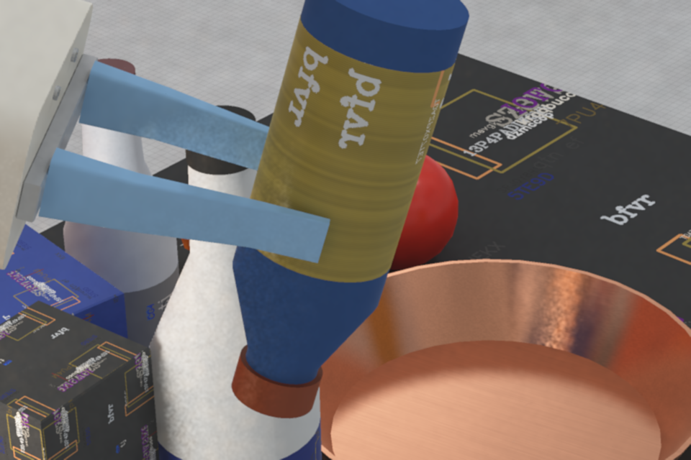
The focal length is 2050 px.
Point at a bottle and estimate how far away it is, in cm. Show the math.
Location: (343, 175)
Edge pixels: (256, 175), (405, 220)
Size in the image = sqrt((405 - 256)^2 + (220 - 175)^2) = 156 px
Physical size ≈ 5.2 cm
Depth = focal length * physical size / size in the image = 2050 * 5.2 / 156 = 68.3 cm
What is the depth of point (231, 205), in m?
0.656
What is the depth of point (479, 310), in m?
1.239
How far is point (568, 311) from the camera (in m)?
1.228
